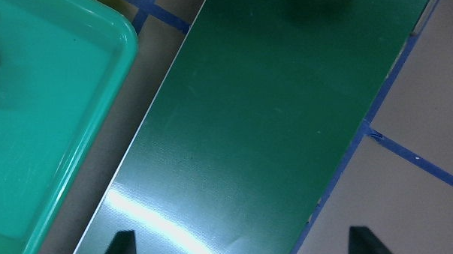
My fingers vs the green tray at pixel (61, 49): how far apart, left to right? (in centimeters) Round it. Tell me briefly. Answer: About 15 cm to the left, I think.
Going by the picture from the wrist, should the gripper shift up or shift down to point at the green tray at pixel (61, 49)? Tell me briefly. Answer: Up in the wrist-cam view.
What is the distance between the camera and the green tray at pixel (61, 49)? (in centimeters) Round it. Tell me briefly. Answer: The camera is 31 cm from the green tray at pixel (61, 49).
